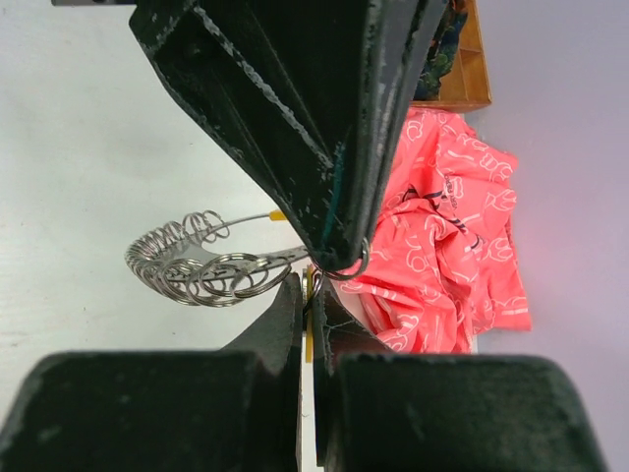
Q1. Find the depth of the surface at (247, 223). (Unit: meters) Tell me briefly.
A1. Its depth is about 0.374 metres.

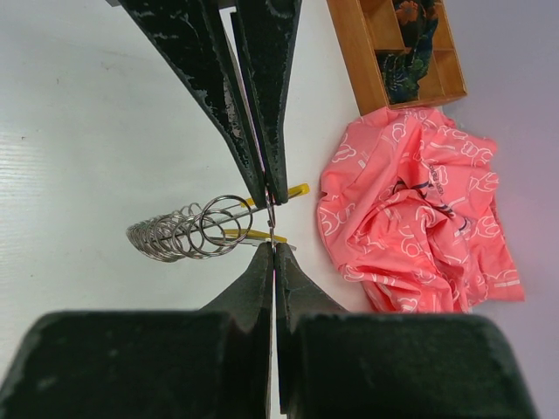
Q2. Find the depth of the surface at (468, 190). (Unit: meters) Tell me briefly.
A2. Its depth is about 0.573 metres.

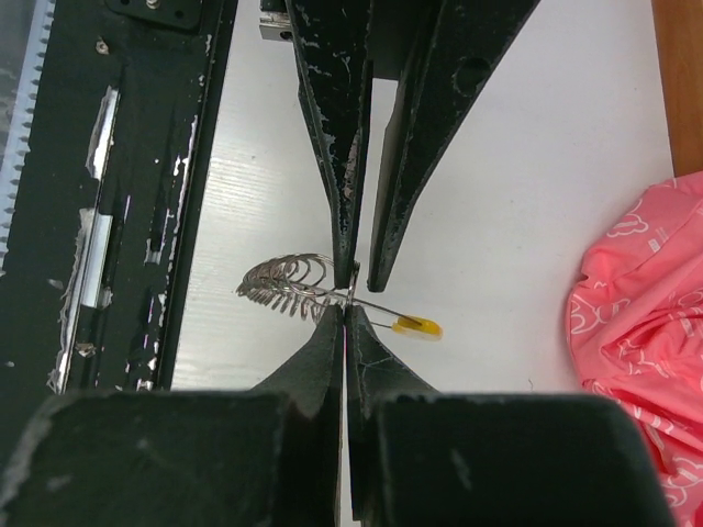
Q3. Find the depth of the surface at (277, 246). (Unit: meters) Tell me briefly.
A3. Its depth is about 0.347 metres.

